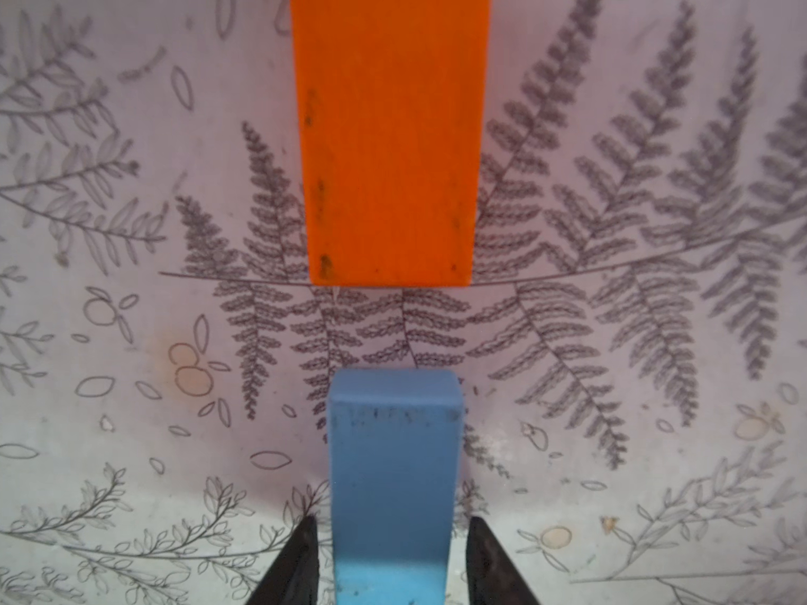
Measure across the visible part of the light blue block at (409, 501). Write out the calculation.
Actual size ≈ 2.7 cm
Edge pixels: (331, 501), (454, 501)
Size in the image = 454 - 331 = 123 px
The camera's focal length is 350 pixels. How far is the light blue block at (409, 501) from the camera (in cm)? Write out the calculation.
Distance from the camera = focal length × actual size / size in the image = 350 × 2.7 / 123 = 7.7 cm
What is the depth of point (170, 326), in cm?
7.9
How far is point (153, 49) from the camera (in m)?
0.062
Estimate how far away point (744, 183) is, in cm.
6.9
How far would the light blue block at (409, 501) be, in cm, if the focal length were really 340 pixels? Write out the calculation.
Distance from the camera = focal length × actual size / size in the image = 340 × 2.7 / 123 = 7.5 cm
